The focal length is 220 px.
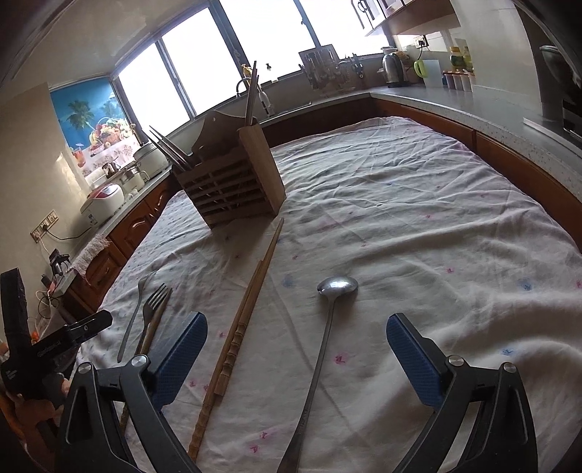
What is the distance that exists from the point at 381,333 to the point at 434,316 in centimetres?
4.3

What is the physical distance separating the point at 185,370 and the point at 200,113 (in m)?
2.314

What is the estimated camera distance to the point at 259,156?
29.5 centimetres

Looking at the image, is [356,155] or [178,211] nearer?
[356,155]

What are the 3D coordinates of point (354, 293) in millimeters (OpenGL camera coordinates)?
(49, -37, -181)

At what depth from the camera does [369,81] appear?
3.996 feet

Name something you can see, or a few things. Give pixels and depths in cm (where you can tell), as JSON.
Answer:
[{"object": "kettle", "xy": [395, 67]}, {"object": "slatted wooden utensil holder", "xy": [233, 186], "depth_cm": 31.2}, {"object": "long spoon", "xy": [327, 328], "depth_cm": 16.6}]

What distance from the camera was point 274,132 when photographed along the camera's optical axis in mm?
1192

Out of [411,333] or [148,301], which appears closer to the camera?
[411,333]

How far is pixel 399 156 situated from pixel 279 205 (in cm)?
22.9

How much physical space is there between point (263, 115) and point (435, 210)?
175.5 centimetres

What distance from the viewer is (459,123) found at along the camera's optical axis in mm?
352

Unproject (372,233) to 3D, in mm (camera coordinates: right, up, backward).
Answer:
(81, 17, -227)

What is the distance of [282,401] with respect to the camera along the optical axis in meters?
0.132

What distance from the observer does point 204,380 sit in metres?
0.161

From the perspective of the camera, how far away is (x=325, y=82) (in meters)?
1.254

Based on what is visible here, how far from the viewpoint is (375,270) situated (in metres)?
0.190

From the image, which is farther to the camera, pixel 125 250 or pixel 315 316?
pixel 125 250
